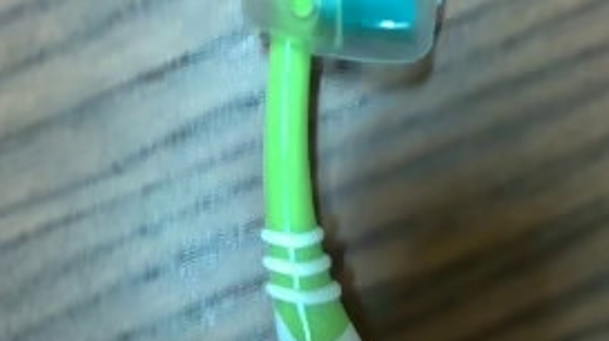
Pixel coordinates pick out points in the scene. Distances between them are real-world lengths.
What is the Euclidean distance between point column 70, row 288 and point column 228, row 152? No need to be exact. Spell it out. Three centimetres
Let me know the depth of point column 70, row 288. No need to be exact. Spell it out. Ten centimetres
distance camera point column 206, row 134
No need to be exact. Spell it out. Ten centimetres
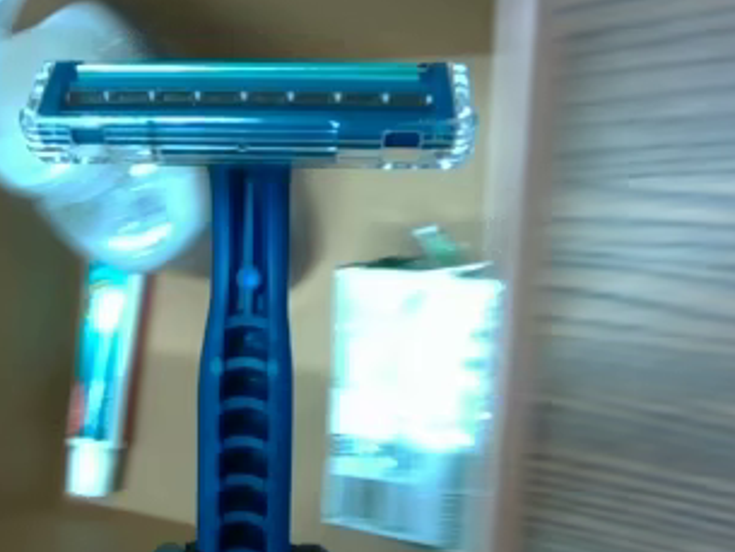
What is the Euclidean distance between point column 242, row 203 and point column 615, row 162? No need to be exact. Spell it out. Twenty-one centimetres
Let me know the depth of point column 254, row 333. No need to be exact. Spell it out. Nine centimetres
distance camera point column 242, row 203
No need to be exact. Spell it out. Eight centimetres
